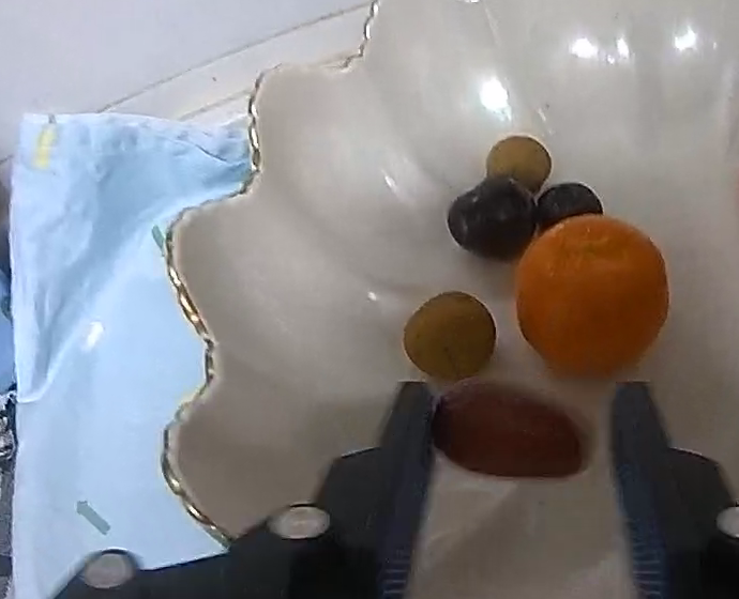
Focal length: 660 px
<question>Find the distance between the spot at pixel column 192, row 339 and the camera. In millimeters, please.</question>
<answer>Close to 235 millimeters.</answer>
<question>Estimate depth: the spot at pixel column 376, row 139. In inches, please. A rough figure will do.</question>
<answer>Roughly 9 inches from the viewpoint.</answer>
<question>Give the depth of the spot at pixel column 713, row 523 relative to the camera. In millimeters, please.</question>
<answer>Roughly 73 millimeters.</answer>
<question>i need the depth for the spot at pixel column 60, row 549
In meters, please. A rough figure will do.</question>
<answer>Approximately 0.20 meters.</answer>
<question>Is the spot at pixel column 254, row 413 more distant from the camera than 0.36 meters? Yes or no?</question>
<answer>no</answer>
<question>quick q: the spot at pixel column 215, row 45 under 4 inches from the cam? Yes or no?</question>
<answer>no</answer>
